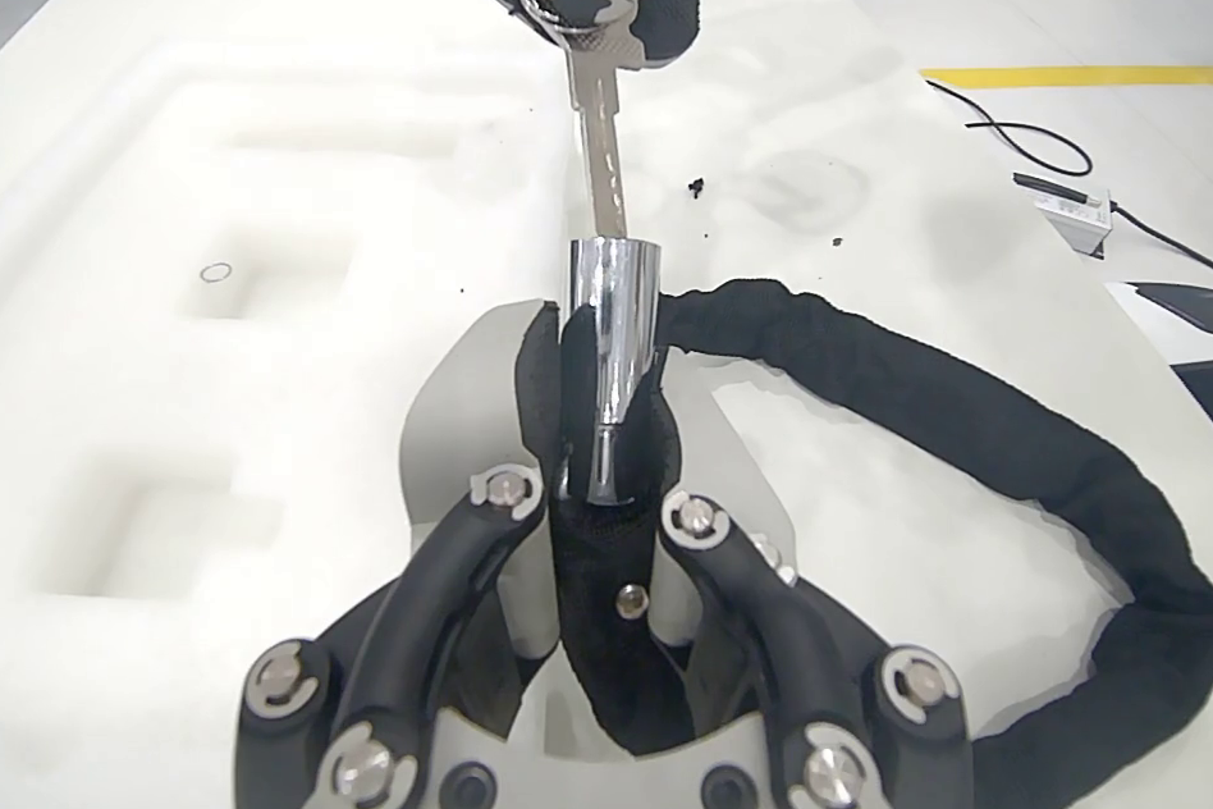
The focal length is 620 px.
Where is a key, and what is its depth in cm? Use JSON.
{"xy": [591, 72], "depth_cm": 12.0}
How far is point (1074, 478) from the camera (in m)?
0.20
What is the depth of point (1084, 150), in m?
1.46
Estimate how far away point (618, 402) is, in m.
0.12
